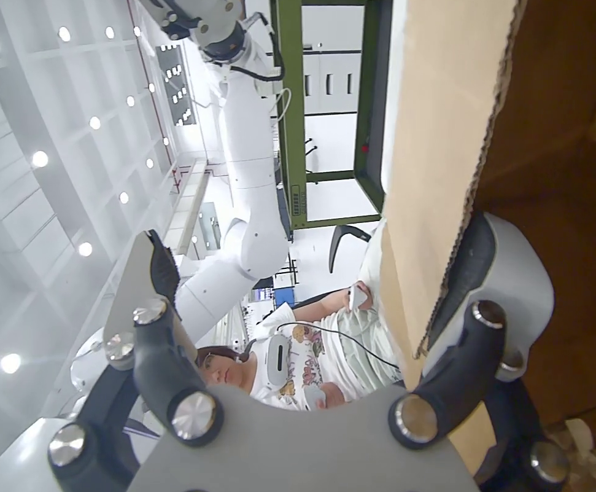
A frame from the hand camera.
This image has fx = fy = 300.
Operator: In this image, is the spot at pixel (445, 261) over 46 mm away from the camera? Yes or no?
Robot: Yes.
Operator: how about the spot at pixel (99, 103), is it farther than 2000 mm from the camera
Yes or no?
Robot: Yes.
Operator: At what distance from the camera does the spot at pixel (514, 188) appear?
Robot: 213 mm.
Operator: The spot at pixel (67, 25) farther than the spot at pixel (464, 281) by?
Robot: 4045 mm.
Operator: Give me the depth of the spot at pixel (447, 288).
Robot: 92 mm.
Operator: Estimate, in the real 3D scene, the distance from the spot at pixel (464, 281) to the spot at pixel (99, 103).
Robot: 6452 mm.
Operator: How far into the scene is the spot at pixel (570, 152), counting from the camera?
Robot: 195 mm.
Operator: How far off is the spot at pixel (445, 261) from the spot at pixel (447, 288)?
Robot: 10 mm.
